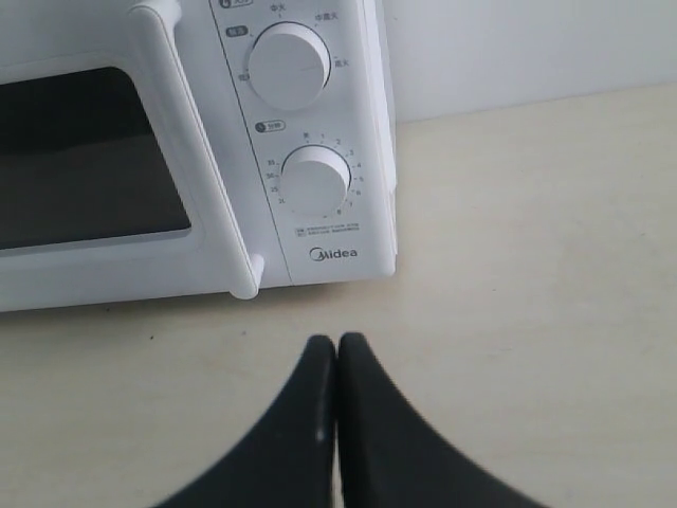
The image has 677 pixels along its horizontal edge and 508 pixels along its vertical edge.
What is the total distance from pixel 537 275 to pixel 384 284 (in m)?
0.115

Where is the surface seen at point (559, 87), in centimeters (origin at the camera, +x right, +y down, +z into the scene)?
(26.5, -17.3, 62.8)

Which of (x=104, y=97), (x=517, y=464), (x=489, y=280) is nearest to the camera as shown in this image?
(x=517, y=464)

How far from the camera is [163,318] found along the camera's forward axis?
17.05 inches

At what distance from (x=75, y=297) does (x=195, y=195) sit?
7.09 inches

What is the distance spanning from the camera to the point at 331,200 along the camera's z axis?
0.338 metres

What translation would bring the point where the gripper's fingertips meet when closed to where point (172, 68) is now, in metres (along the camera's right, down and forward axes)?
(-0.087, -0.119, 0.160)

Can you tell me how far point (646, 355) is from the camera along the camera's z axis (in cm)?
31.8

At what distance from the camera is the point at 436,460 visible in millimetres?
69

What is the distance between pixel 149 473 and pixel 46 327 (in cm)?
20.5

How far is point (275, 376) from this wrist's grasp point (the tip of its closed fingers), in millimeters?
250

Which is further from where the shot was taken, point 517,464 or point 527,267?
point 527,267

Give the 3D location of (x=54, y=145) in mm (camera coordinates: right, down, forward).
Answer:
(-188, -57, 351)

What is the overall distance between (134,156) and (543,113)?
1.549 ft

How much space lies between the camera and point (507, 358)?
33.5 cm

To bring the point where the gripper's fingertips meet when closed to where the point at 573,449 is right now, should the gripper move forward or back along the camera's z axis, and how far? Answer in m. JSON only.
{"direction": "forward", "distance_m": 0.158}

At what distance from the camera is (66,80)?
1.038 ft

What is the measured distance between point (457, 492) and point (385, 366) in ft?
0.959

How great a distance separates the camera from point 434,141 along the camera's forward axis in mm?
614

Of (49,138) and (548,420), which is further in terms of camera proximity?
(49,138)

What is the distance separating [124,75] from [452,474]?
306 mm

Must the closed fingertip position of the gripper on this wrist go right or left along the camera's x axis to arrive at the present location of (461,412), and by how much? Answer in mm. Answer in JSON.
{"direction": "right", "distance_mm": 74}

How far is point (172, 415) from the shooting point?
34.7 centimetres

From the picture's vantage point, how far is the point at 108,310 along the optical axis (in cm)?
45.5

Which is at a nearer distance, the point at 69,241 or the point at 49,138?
the point at 49,138

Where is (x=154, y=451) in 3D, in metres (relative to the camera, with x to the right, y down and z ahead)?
(-0.113, 0.136, 0.326)

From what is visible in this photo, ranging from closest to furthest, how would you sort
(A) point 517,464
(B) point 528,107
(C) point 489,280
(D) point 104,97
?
(A) point 517,464 < (D) point 104,97 < (C) point 489,280 < (B) point 528,107
